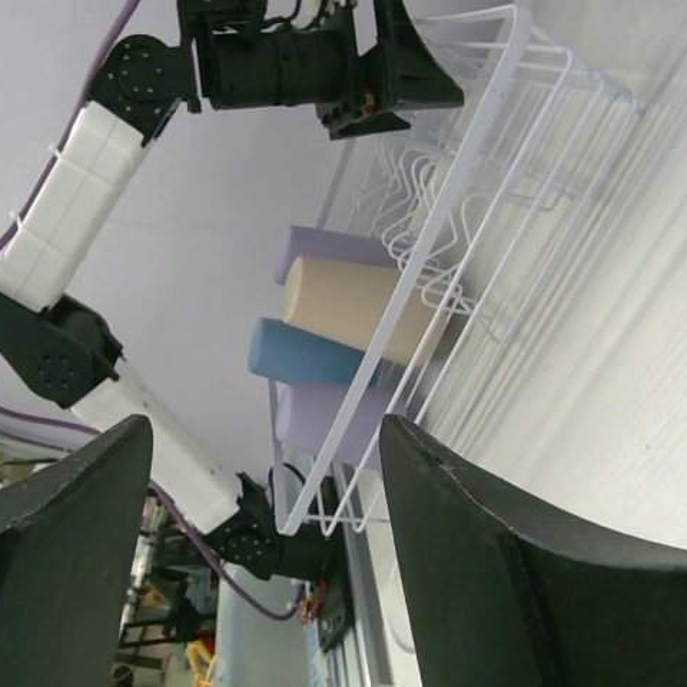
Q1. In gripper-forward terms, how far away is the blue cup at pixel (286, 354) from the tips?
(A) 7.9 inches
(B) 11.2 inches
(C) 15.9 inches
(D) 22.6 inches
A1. B

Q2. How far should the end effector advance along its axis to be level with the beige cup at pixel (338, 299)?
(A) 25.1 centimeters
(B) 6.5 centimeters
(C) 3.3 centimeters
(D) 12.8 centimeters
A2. A

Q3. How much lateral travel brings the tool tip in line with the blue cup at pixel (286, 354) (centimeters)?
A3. Right: 1.3 centimeters.

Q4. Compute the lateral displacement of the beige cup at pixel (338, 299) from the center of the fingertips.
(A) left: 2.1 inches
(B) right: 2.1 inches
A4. B

